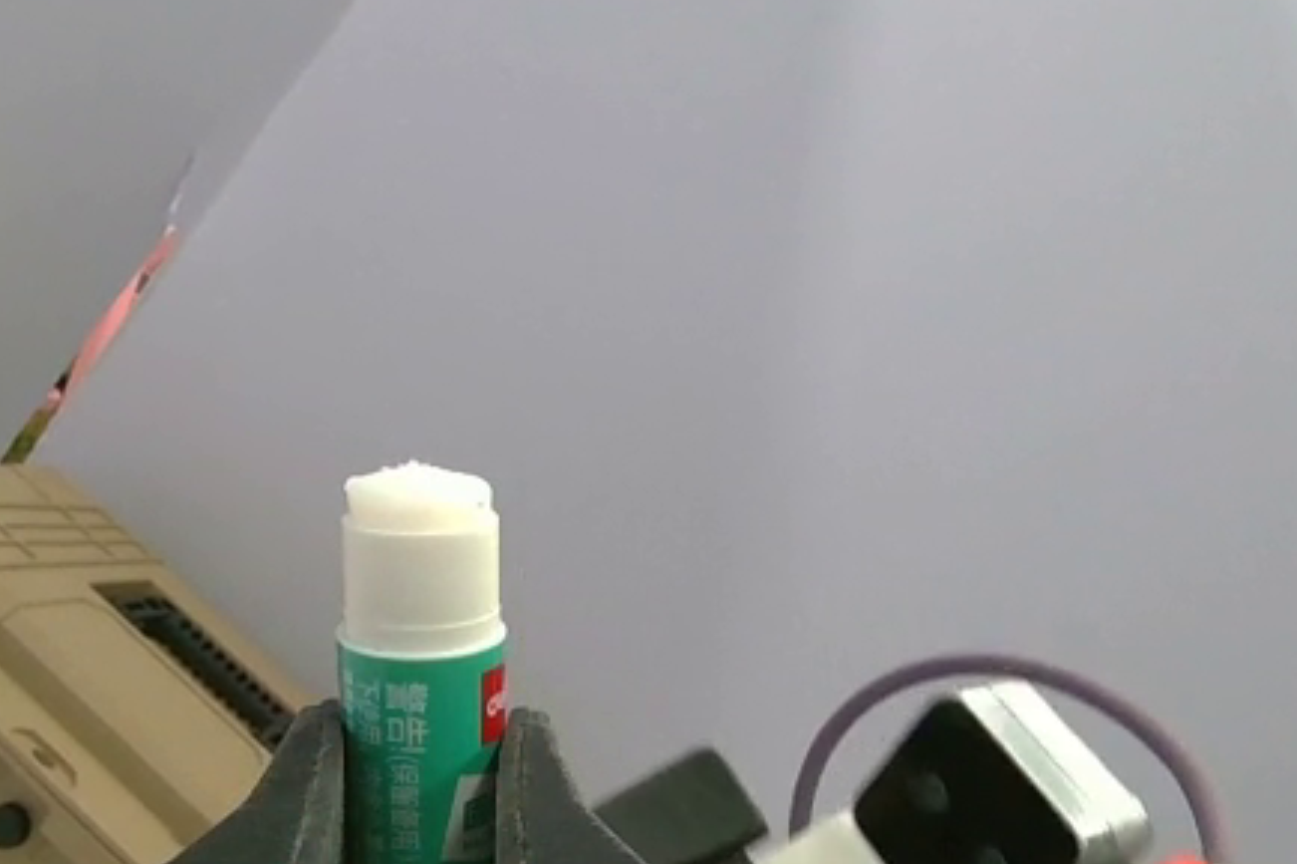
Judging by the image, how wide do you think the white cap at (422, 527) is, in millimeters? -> 17 mm, roughly.
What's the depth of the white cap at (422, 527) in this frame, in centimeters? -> Estimated at 12.6 cm.
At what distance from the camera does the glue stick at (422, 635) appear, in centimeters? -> About 12.9 cm.
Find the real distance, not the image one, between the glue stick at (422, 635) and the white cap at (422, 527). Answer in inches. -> About 0.5 in.
